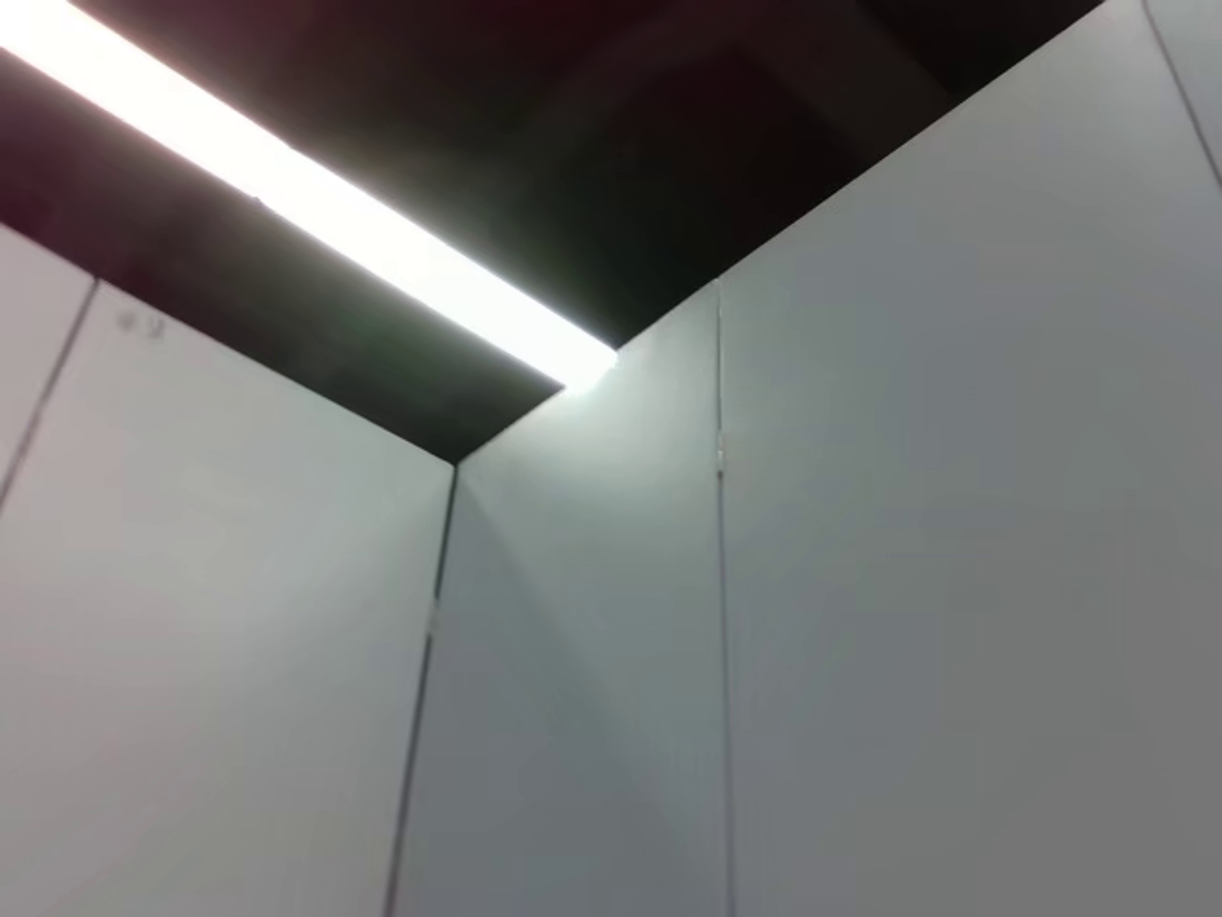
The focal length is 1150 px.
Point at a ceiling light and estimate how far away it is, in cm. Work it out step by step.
Location: (52, 37)
Edge pixels: (285, 218), (317, 165)
Apparent size = √((317 - 285)² + (218 - 165)²) = 62 px
Physical size ≈ 6.0 cm
Depth = focal length · physical size / apparent size = 1150 · 6.0 / 62 = 111.3 cm
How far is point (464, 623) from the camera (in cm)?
111.8
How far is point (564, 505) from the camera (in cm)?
107.8
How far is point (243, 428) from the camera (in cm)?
111.3
